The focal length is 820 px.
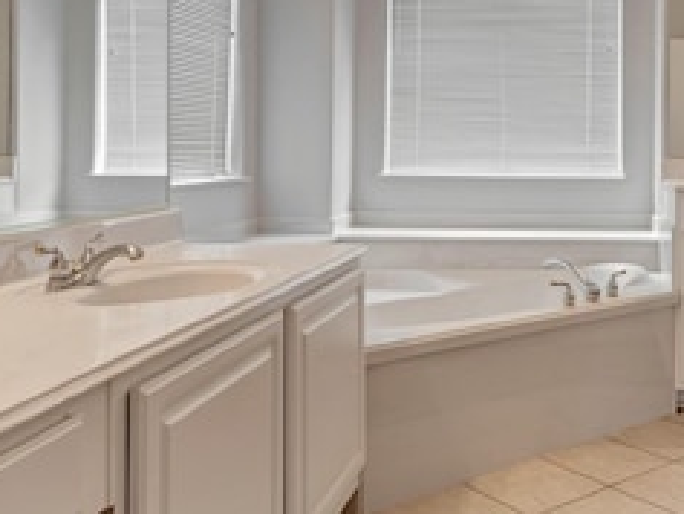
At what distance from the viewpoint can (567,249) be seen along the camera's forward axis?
3.68 meters

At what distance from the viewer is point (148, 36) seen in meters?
2.44

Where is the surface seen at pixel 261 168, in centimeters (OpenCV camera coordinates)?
(-36, -45, 413)

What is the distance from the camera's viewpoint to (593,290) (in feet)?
9.99

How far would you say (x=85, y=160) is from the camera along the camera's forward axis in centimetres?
224

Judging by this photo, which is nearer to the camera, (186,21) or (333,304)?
(333,304)

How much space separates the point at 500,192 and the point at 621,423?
147 cm

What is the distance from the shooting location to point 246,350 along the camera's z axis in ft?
5.43

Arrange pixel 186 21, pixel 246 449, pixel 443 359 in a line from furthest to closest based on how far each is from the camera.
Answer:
pixel 186 21 → pixel 443 359 → pixel 246 449

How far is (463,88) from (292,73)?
33.5 inches

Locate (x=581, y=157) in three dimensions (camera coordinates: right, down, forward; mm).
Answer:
(1226, -502, 4015)

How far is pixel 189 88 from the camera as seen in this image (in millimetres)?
3602

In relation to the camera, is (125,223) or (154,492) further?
(125,223)

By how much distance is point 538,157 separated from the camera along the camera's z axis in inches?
161

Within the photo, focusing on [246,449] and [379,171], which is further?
[379,171]

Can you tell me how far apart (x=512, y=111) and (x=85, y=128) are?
95.9 inches

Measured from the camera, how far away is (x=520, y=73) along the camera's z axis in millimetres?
4029

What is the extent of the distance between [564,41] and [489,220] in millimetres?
999

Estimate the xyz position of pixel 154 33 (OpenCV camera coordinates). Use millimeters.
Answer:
(-520, -657, 2464)

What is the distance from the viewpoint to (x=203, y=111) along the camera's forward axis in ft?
12.2

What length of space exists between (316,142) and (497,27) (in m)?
1.09

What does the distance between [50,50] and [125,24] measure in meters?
0.30

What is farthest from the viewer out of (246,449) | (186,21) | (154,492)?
(186,21)
